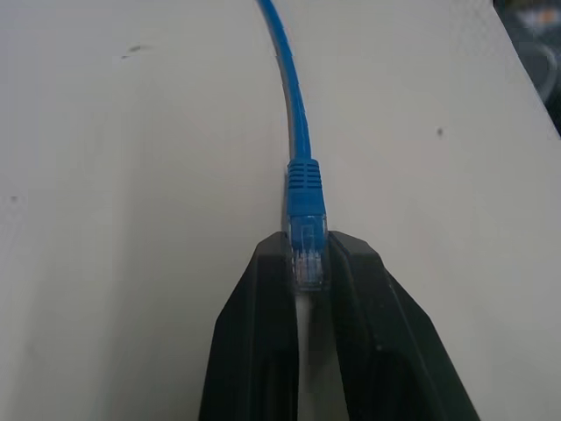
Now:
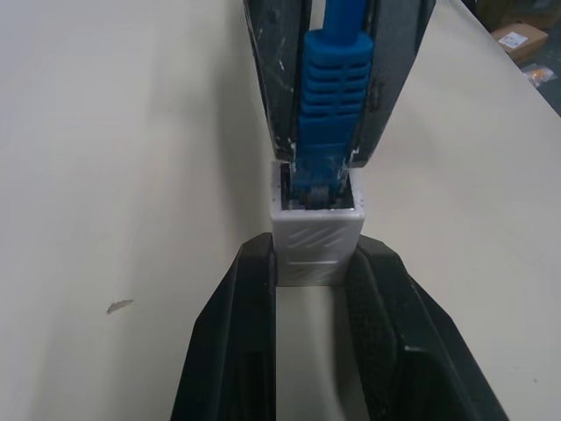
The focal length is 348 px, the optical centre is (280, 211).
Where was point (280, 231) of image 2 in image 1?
moved
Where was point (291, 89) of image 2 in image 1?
moved
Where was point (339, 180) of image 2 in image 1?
moved
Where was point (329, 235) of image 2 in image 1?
moved
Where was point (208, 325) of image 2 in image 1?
on the gripper
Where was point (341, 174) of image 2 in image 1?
moved
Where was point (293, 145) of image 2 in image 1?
moved
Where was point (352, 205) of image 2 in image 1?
moved
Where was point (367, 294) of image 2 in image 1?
on the gripper
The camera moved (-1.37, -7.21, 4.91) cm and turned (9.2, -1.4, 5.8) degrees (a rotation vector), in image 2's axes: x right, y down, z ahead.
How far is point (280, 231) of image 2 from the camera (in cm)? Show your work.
Match in image 1: it moved, so can't triangulate
Estimated depth ≈ 7.8 cm
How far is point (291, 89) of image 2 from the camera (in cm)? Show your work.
Match in image 1: it moved, so can't triangulate
Estimated depth ≈ 6.2 cm
